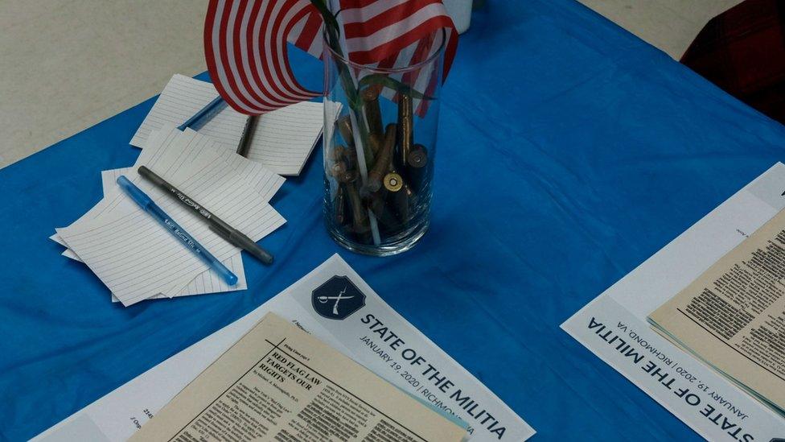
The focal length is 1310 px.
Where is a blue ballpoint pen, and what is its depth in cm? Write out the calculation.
Pixel: (175, 229)
Edges: (117, 177), (236, 283)
Size in the image = √((236 - 117)² + (283 - 177)²) = 159 px
Physical size ≈ 11.9 cm
Depth = focal length × physical size / size in the image = 1310 × 11.9 / 159 = 98.0 cm
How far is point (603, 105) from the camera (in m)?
1.101
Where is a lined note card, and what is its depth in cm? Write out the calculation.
Pixel: (154, 245)
Edges: (92, 270), (258, 165)
Size in the image = √((258 - 92)² + (270 - 165)²) = 196 px
Physical size ≈ 14.8 cm
Depth = focal length × physical size / size in the image = 1310 × 14.8 / 196 = 98.9 cm
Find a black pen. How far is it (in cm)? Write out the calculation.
Pixel: (210, 217)
Edges: (139, 167), (271, 262)
Size in the image = √((271 - 139)² + (262 - 167)²) = 163 px
Physical size ≈ 12.2 cm
Depth = focal length × physical size / size in the image = 1310 × 12.2 / 163 = 98.0 cm
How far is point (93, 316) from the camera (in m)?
0.928
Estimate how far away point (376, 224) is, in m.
0.956
